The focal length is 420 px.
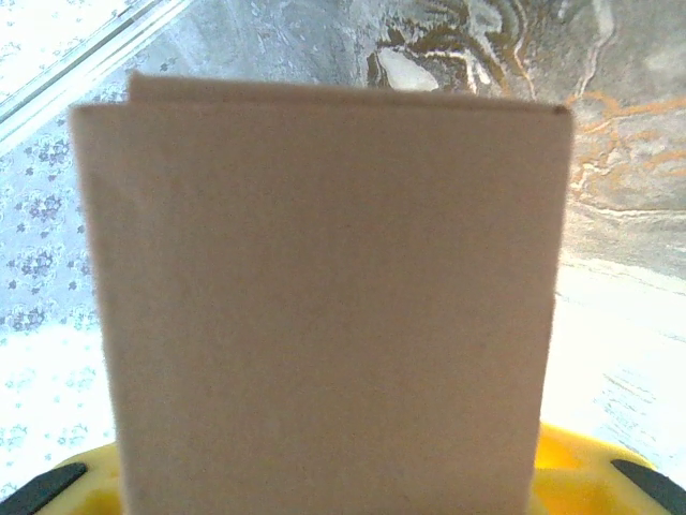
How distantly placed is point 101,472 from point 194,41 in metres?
0.332

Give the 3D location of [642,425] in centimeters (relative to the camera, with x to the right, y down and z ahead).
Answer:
(10.0, 5.6, 13.9)

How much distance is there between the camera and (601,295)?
0.103m

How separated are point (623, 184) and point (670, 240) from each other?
13mm

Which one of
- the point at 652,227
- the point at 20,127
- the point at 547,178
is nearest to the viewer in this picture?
the point at 547,178

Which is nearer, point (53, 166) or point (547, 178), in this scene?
point (547, 178)

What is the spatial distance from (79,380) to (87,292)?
0.135 meters

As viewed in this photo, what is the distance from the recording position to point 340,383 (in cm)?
5.0

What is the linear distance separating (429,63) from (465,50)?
14 millimetres

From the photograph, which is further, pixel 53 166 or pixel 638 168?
pixel 53 166

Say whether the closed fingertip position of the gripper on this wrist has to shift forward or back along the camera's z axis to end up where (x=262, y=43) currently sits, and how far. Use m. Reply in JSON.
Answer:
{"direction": "forward", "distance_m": 0.089}

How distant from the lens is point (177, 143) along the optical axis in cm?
4.3

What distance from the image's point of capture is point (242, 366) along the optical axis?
0.159 feet

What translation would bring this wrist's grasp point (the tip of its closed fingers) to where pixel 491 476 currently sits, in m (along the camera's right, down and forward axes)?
(0.018, -0.007, -0.039)

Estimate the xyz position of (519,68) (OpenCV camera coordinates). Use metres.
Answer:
(0.030, -0.033, 0.072)

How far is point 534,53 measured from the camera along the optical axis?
0.067 m

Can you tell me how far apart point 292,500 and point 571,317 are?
0.105 m

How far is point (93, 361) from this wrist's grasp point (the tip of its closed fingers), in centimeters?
68.0

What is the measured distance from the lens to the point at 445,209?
0.152ft

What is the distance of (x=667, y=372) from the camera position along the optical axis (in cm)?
10.3

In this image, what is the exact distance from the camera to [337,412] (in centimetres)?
5.0

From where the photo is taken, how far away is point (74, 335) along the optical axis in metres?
0.638

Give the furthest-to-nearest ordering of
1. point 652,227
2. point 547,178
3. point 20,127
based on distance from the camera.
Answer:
point 20,127 → point 652,227 → point 547,178

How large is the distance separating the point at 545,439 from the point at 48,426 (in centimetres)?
77.7

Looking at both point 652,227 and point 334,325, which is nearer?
point 334,325

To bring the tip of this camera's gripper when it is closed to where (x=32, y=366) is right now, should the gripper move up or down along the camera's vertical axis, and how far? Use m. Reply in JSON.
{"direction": "down", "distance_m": 0.130}

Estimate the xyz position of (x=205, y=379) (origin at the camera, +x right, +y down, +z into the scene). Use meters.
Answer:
(-0.016, 0.014, 0.048)
